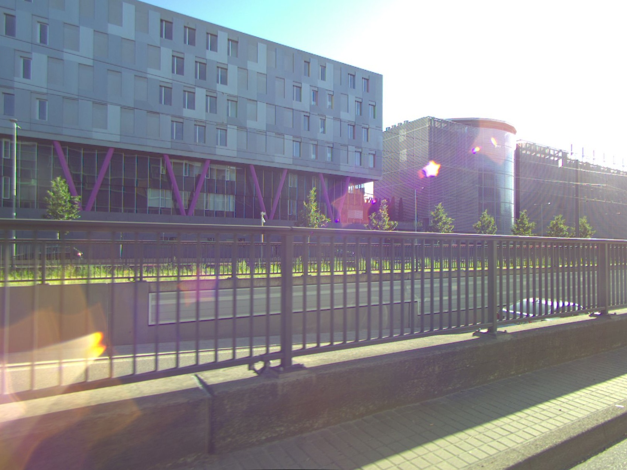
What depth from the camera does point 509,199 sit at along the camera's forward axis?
7878 cm

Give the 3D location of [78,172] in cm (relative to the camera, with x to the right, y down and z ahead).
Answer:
(-2497, -633, 3994)

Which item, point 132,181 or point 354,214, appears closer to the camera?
point 132,181

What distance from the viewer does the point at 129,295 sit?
30.4 feet

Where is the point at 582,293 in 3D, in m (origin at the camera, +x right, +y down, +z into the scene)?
(3.50, 0.73, 5.19)

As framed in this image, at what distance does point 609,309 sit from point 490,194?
76.7 metres

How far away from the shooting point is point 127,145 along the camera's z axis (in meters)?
41.7

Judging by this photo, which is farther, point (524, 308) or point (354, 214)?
point (354, 214)

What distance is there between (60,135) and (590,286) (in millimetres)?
45533

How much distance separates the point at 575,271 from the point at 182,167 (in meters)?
46.1

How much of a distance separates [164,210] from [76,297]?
3867 cm

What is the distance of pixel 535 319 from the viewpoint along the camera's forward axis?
15.9ft

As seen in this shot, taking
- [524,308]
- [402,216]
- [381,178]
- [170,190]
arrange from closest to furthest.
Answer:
[524,308], [170,190], [402,216], [381,178]

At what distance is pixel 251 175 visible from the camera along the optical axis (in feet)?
164

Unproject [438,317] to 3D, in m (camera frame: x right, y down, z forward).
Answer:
(4.87, 3.11, 15.31)

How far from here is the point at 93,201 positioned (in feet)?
134

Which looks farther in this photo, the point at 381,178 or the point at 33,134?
the point at 381,178

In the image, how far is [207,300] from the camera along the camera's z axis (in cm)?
1025

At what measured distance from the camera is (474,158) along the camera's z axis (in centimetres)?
7423

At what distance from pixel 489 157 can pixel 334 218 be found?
3760cm

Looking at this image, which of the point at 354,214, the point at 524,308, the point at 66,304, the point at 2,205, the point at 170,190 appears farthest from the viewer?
the point at 354,214

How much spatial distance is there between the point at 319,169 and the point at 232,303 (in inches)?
1819

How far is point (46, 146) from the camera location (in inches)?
1515
